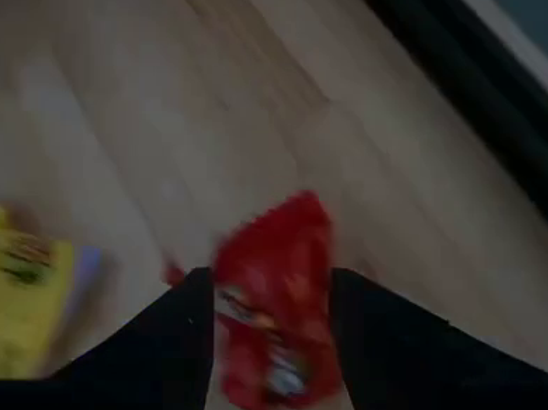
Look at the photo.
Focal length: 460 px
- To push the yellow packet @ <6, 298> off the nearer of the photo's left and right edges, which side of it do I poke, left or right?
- Right.
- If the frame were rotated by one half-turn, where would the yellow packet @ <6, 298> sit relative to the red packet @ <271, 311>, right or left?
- Right.
